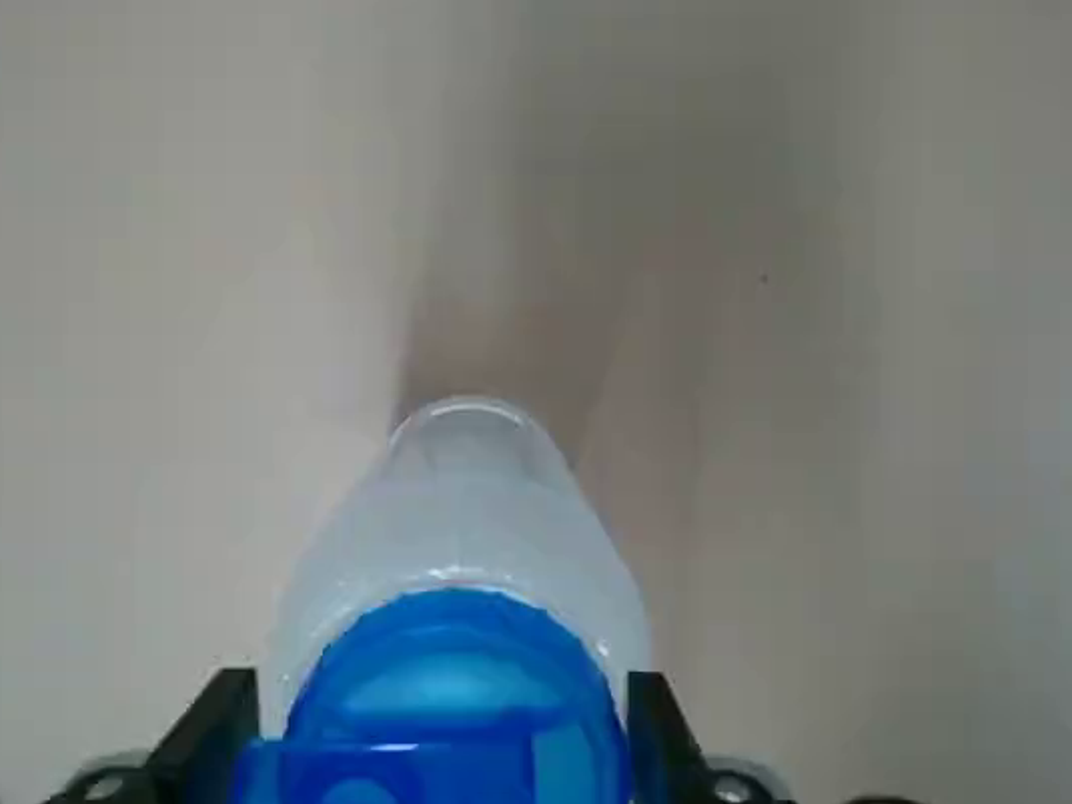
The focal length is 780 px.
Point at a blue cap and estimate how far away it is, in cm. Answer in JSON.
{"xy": [449, 770], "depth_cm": 12.3}
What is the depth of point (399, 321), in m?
0.358
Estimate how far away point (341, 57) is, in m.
0.341
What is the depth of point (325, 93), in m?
0.343
